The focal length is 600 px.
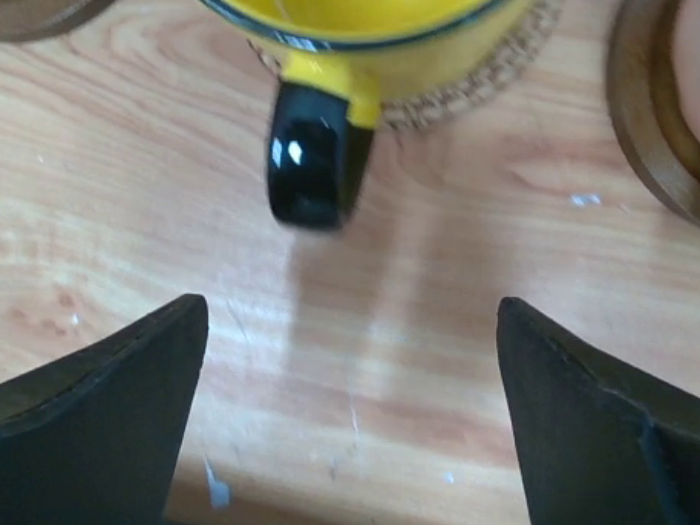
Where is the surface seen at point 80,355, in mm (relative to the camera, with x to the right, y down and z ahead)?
(-46, 16, 105)

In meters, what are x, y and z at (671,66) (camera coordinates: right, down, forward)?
(0.095, -0.058, 0.168)

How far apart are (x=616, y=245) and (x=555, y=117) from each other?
0.05 m

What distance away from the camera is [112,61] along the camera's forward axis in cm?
20.0

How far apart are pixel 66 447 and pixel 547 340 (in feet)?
0.27

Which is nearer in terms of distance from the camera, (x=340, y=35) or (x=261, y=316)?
(x=340, y=35)

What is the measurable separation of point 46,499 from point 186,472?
141 mm

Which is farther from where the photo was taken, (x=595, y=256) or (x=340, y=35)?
(x=595, y=256)

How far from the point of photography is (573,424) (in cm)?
9.4

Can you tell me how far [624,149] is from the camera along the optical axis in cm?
18.2

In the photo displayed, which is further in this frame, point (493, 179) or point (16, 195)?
point (16, 195)

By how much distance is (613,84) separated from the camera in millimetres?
175

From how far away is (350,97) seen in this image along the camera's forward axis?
0.11m

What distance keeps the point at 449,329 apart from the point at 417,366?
1.6 centimetres

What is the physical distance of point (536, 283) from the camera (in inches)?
7.55

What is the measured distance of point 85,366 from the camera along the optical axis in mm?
100

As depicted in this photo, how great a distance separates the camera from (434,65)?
4.89 inches
